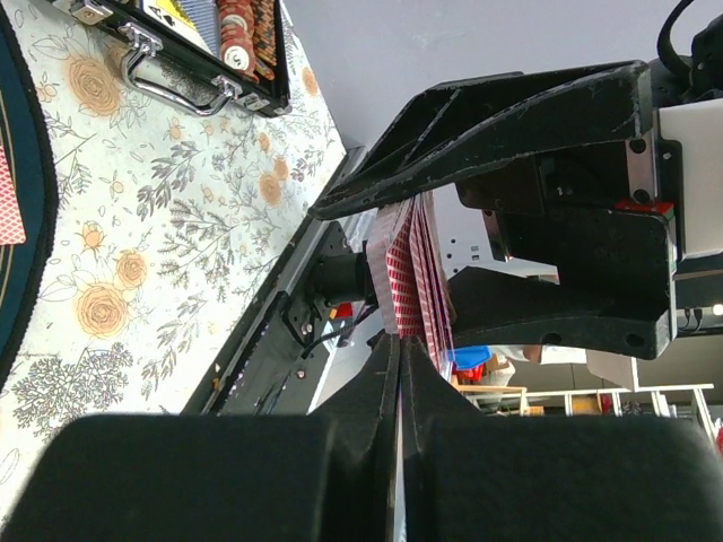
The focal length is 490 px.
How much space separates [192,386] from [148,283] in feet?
0.319

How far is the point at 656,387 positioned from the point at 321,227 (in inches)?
167.44

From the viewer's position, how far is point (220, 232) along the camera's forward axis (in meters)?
0.497

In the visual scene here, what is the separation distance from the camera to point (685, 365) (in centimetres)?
398.6

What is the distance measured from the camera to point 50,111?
35.6cm

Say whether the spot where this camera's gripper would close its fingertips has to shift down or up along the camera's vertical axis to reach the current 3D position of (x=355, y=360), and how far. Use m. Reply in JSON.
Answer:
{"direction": "down", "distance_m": 0.111}

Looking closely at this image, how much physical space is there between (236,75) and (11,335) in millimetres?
300

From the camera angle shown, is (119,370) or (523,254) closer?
(523,254)

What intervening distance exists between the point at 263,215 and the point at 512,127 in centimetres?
43.5

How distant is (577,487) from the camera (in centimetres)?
3.0

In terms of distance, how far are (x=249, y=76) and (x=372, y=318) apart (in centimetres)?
41.0

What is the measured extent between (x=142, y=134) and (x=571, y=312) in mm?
379

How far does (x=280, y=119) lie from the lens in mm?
624

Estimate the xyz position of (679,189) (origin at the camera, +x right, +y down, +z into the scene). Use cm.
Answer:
(11.6, -3.0, 16.6)

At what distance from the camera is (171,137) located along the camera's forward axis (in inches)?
17.94

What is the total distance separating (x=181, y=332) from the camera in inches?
17.10

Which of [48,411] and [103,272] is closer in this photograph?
[48,411]

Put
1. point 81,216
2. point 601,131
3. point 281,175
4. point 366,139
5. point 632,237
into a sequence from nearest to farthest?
point 601,131
point 632,237
point 81,216
point 281,175
point 366,139

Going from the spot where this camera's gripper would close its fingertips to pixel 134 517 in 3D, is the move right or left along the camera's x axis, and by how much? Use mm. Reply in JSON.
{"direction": "left", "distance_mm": 27}

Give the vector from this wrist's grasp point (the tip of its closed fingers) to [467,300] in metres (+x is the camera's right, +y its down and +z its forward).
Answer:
(0.037, -0.006, 0.075)

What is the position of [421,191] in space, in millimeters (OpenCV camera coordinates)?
(23, -29, 179)

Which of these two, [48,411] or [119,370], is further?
[119,370]

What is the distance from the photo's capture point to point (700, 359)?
13.030 feet

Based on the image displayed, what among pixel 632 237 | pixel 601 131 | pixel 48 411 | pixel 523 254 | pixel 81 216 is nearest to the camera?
pixel 601 131

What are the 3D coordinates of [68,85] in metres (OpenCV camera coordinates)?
(-0.210, -0.134, 0.372)

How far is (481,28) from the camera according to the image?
27.11 inches

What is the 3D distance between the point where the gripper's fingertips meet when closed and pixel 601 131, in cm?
9.2
